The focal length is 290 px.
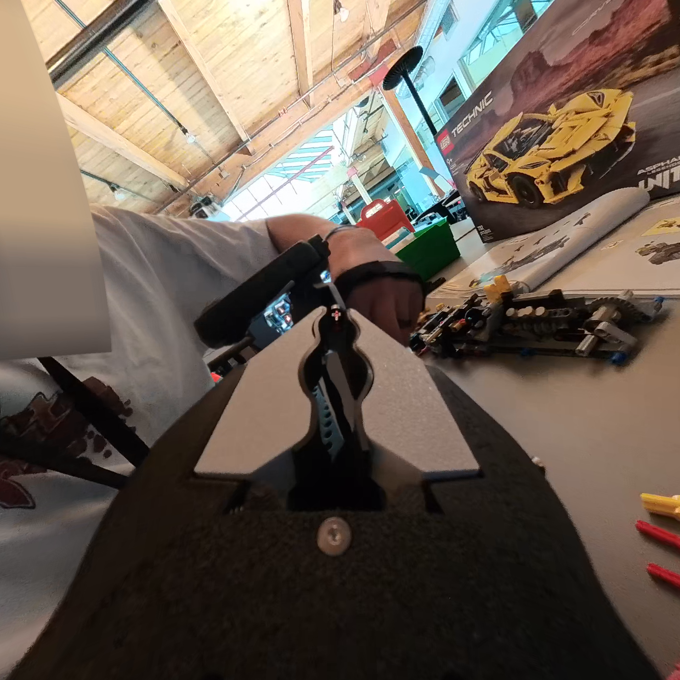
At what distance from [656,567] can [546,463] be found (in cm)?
6.2

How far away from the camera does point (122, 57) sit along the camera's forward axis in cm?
257.5

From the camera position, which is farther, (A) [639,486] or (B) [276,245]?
(B) [276,245]

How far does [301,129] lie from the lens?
490.1cm

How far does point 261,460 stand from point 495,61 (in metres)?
6.399

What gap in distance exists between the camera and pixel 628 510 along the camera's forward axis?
0.127m

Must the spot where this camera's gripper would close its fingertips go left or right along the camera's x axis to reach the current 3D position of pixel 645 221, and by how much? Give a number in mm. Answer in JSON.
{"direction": "right", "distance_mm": 339}

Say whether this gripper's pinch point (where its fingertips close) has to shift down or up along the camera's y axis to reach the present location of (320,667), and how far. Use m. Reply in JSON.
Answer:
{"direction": "down", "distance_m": 0.058}

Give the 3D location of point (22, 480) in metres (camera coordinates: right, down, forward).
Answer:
(-0.217, 0.096, 0.195)

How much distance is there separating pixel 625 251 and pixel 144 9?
3207mm

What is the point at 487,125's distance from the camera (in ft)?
1.610

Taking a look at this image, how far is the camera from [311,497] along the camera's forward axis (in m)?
0.226

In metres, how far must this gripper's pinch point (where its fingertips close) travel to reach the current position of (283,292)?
0.083

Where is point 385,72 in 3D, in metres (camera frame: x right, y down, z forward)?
(0.739, -4.308, 4.600)

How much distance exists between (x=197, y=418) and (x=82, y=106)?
425.2 cm

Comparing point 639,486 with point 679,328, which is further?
point 679,328

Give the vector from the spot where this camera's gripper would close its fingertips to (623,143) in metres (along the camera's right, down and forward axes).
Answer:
(0.349, -0.226, 0.198)

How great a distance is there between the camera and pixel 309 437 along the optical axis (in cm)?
7.1

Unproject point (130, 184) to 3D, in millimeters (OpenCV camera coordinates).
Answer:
(-2970, -2198, 4038)

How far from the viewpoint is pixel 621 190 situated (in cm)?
35.7

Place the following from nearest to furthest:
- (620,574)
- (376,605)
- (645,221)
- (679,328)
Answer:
(376,605)
(620,574)
(679,328)
(645,221)

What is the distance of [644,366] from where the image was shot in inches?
7.10

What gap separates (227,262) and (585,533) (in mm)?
433

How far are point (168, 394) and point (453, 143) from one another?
2.217 ft

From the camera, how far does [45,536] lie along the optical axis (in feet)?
0.613

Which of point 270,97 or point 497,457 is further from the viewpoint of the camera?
point 270,97

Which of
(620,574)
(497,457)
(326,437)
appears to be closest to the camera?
(497,457)
